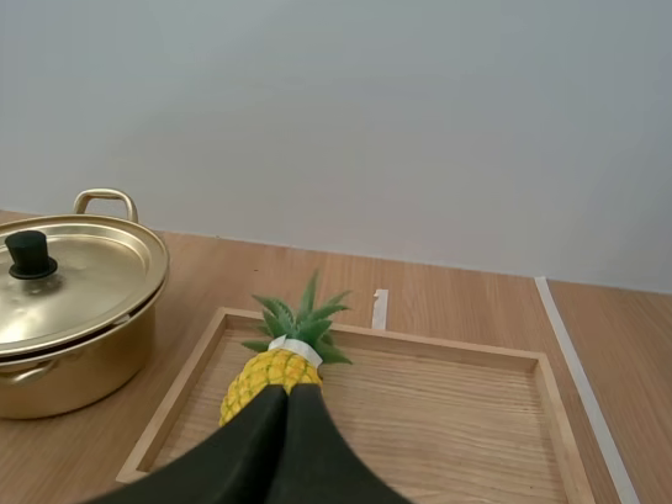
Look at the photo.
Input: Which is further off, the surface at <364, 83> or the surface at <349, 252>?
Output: surface at <349, 252>
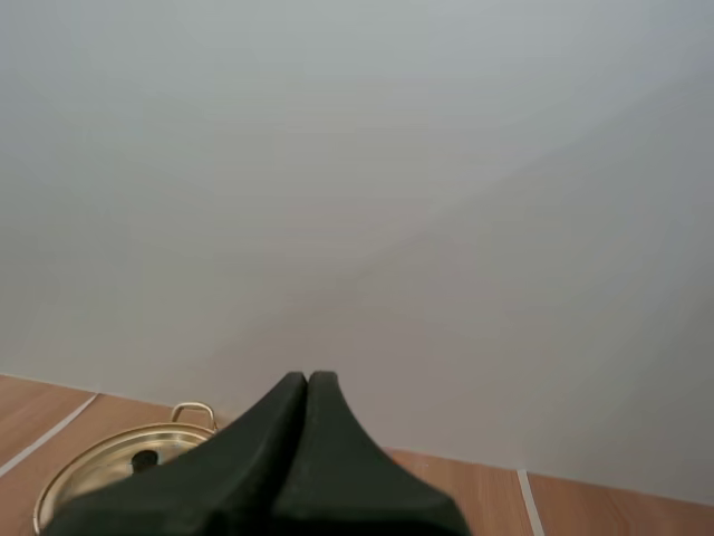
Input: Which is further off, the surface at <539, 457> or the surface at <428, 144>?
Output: surface at <539, 457>
